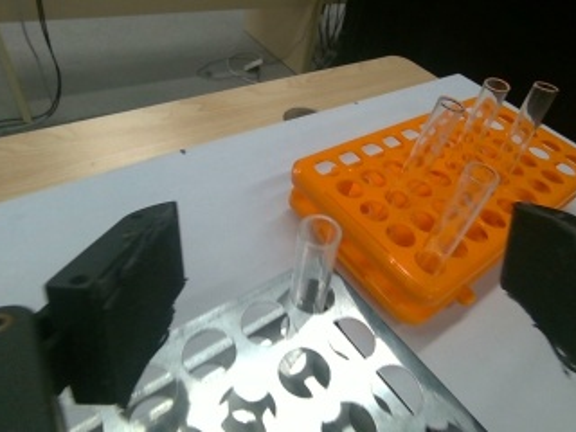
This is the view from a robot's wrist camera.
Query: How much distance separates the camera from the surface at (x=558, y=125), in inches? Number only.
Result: 37.7
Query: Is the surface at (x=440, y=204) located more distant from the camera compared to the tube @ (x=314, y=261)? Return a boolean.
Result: true
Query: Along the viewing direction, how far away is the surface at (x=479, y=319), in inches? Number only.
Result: 9.9
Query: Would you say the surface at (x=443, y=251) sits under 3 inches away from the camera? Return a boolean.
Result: false
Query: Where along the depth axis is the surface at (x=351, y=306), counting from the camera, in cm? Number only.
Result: 15.8
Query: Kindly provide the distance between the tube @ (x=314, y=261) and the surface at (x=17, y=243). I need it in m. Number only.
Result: 0.203
